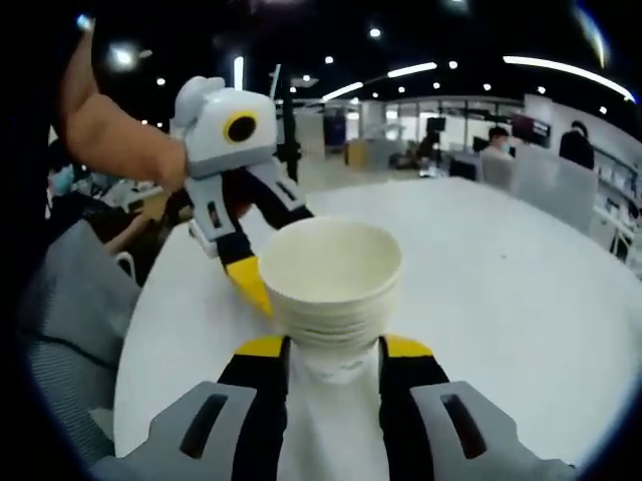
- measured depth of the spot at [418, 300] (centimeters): 23.1
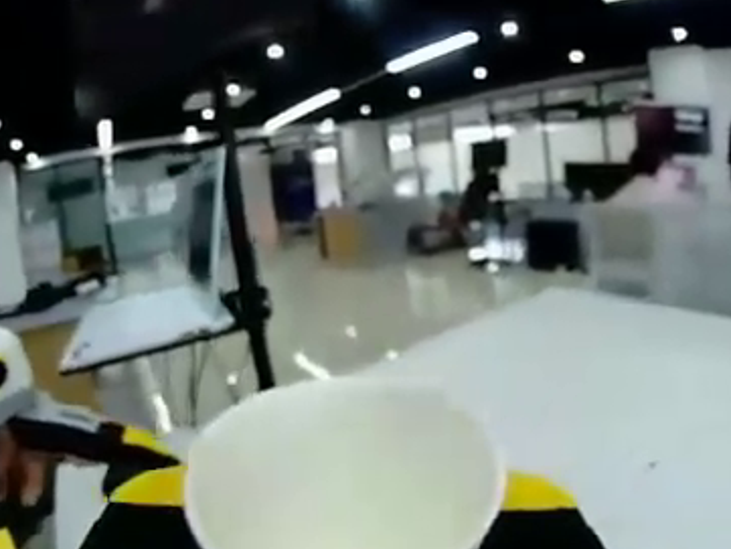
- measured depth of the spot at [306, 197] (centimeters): 597.5
